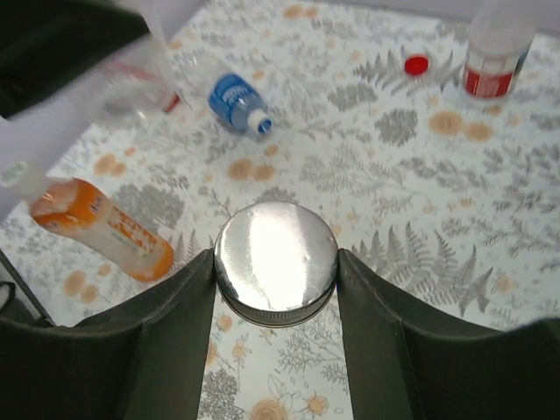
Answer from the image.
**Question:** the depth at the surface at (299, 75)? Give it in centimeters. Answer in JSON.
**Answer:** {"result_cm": 56.8}

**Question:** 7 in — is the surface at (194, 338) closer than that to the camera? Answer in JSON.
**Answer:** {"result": true}

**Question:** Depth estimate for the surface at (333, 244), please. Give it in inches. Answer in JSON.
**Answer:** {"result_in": 5.7}

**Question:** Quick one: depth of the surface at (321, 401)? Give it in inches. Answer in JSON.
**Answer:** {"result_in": 13.5}

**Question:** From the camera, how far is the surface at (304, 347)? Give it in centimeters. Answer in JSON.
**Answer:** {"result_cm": 37.2}

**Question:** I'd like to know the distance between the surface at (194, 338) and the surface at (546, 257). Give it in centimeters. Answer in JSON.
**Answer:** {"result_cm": 37.5}

